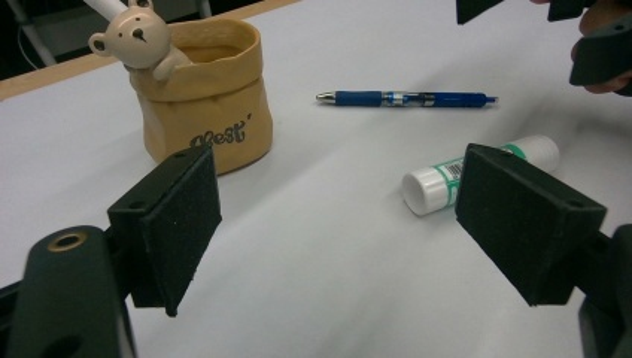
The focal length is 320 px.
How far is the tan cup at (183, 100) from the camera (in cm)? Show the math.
Physical size ≈ 7.0 cm
Edges: (140, 106), (264, 89)
Size in the image = √((264 − 140)² + (106 − 89)²) = 125 px
Distance from the camera = focal length × physical size / size in the image = 320 × 7.0 / 125 = 17.9 cm
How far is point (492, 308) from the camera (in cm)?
15.0
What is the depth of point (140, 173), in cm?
22.1
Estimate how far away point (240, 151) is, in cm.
20.7
